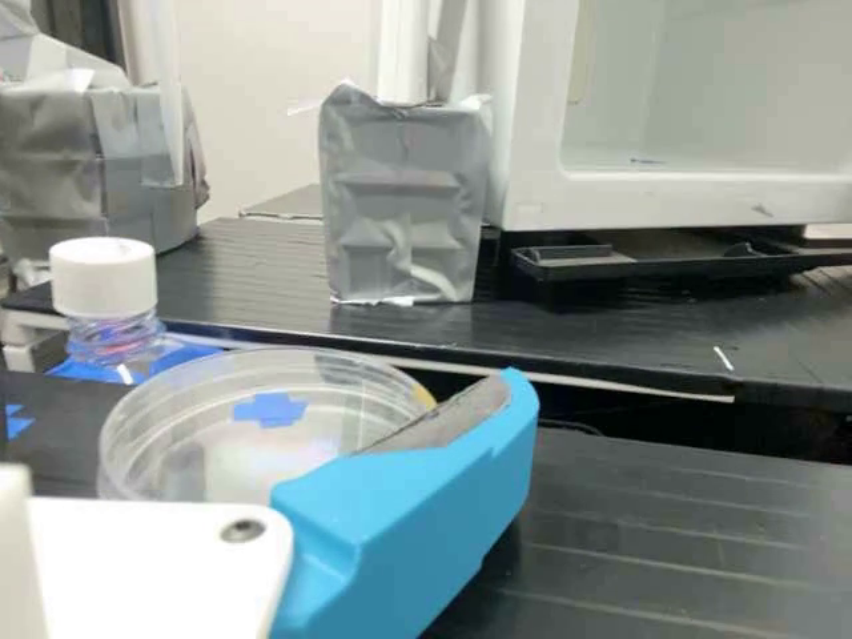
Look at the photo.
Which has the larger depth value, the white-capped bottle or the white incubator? The white incubator.
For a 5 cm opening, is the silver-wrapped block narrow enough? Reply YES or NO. NO.
